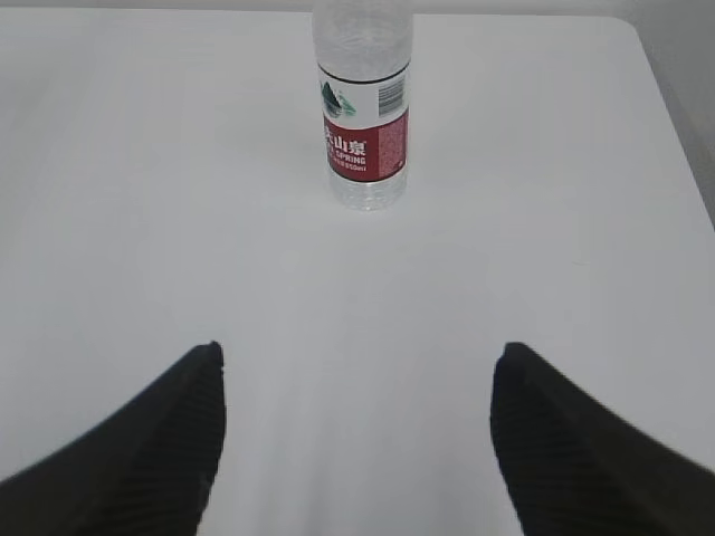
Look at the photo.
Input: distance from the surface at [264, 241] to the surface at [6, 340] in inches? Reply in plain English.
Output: Looks like 7.3 inches.
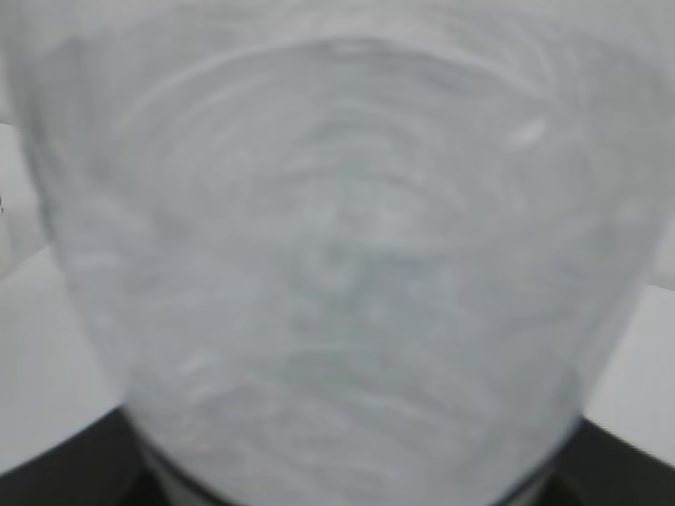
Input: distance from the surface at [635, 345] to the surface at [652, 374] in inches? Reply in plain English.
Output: Looks like 1.0 inches.
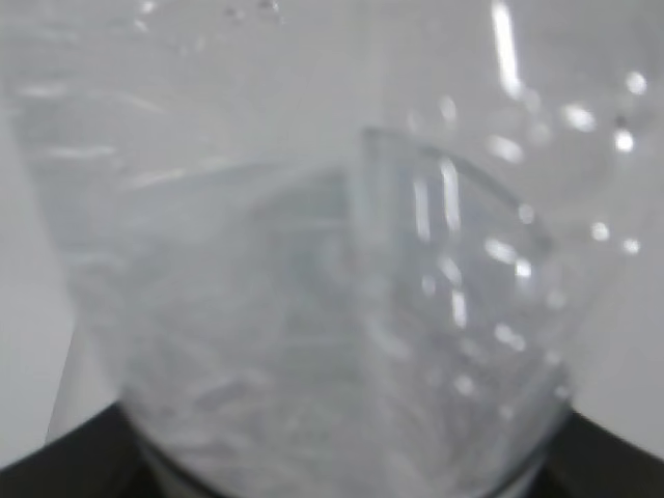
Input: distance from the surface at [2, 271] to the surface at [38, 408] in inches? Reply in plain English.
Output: Looks like 4.8 inches.
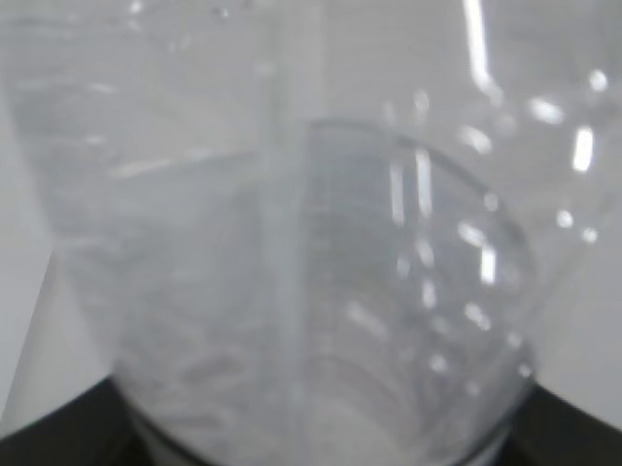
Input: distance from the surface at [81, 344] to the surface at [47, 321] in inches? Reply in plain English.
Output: Looks like 1.8 inches.
